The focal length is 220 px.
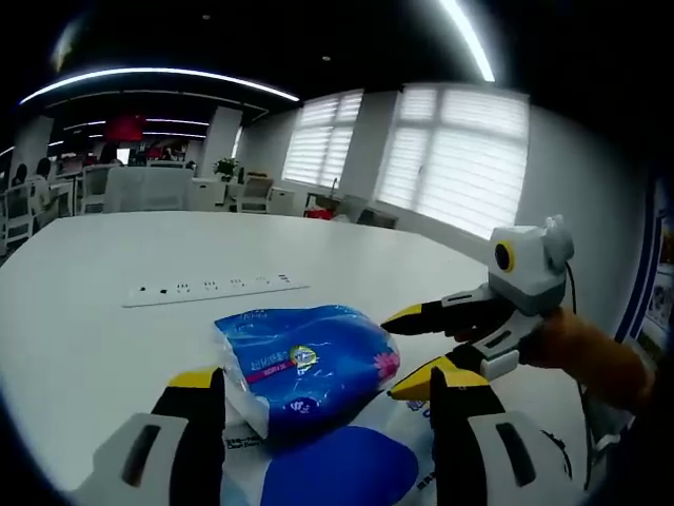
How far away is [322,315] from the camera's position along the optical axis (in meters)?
0.17

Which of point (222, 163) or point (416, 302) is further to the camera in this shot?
point (222, 163)

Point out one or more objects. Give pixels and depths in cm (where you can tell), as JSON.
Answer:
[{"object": "blue tissue pack", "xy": [305, 362], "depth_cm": 13.9}, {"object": "flat white-and-blue bag", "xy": [348, 474]}]

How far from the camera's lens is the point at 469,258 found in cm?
128.9

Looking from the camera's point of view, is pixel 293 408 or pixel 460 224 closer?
pixel 293 408

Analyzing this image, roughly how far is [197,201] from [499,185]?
3.37 metres

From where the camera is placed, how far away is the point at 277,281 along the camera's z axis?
356 millimetres

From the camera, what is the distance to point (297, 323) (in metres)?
0.16

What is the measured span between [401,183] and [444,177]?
0.54 m

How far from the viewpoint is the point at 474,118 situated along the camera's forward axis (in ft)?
5.24

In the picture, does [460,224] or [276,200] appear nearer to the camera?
[460,224]

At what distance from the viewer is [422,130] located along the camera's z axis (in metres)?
2.08

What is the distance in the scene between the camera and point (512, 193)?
1.48 metres

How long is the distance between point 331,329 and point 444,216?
89.09 inches

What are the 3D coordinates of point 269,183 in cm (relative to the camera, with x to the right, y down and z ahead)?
(-87.5, -112.4, 281.4)

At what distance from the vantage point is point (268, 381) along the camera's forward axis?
0.12 m

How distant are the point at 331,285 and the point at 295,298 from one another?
0.305 feet

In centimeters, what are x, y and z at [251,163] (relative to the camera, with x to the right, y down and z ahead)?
(-216.6, -270.5, 517.4)
